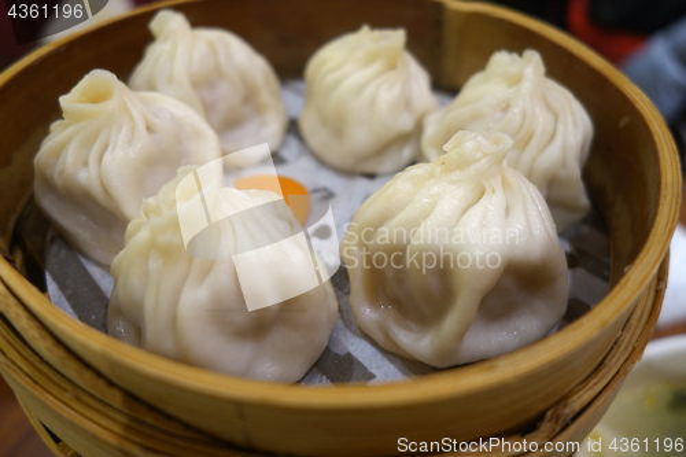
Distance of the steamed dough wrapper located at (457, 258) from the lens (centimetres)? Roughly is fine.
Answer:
That's 16 cm.
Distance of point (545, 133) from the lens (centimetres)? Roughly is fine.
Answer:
That's 20 cm.
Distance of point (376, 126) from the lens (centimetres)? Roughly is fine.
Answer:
That's 22 cm.
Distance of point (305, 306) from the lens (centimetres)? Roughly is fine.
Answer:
That's 17 cm.
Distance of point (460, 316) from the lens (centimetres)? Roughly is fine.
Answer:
That's 16 cm.
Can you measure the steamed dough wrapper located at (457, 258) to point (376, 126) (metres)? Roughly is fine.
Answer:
Looks like 0.07 m.
